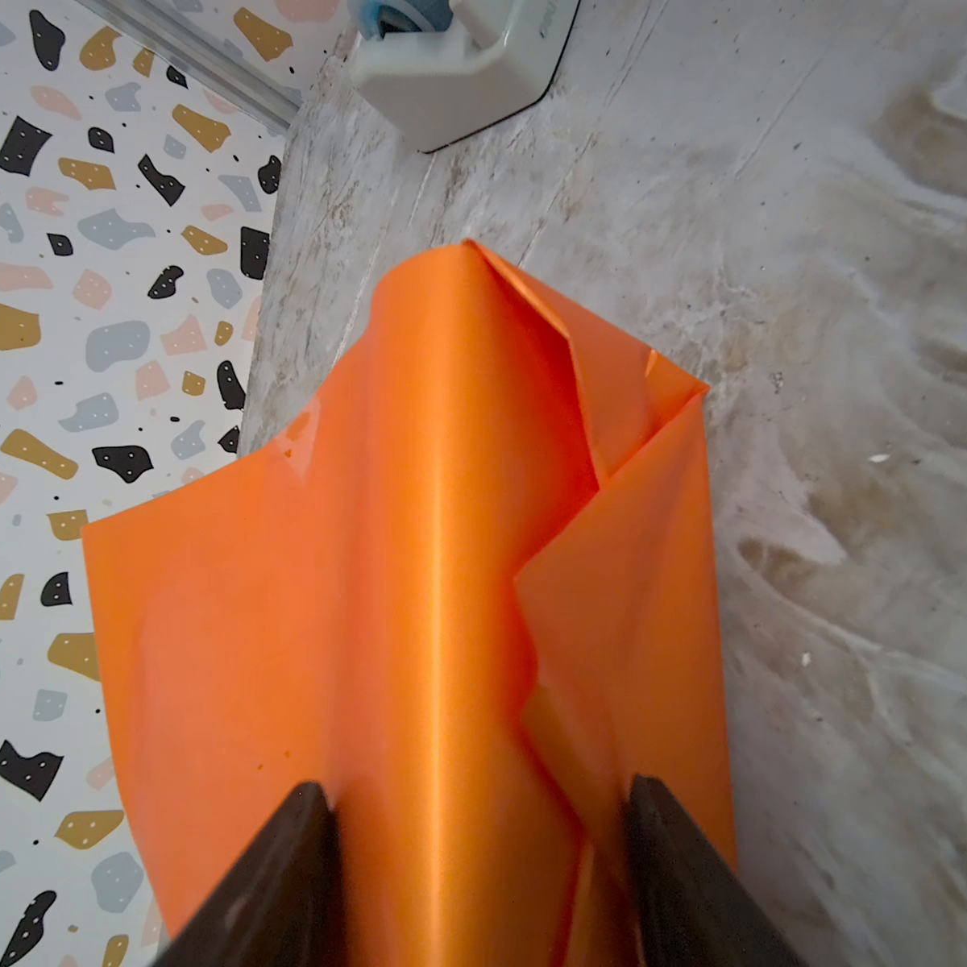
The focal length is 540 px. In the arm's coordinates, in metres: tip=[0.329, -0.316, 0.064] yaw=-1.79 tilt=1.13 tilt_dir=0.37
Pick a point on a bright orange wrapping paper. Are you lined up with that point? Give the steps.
Bright orange wrapping paper: pixel (412, 612)
Going straight down, the gripper lands at: (663, 790)
Error right in the image: about 0.019 m, ignoring height (the point only appears left of the landing spot because of the viewpoint)
Error up in the image: about 0.027 m
Image right, in the arm's axes = (cos(yaw), sin(yaw)) = (cos(-1.79), sin(-1.79)) = (-0.217, -0.976)
Image up, in the arm's axes = (-sin(yaw), cos(yaw)) = (0.976, -0.217)
Move = error right * image right + error up * image up = 0.019 * (-0.217, -0.976) + 0.027 * (0.976, -0.217) = (0.022, -0.024) m
New position = tip + move = (0.329, -0.316) + (0.022, -0.024) = (0.351, -0.340) m
Length of the move = sqrt(0.022^2 + (-0.024)^2) = 0.033 m
Lined up (within 0.02 m)? 0.033 >= 0.02, so no
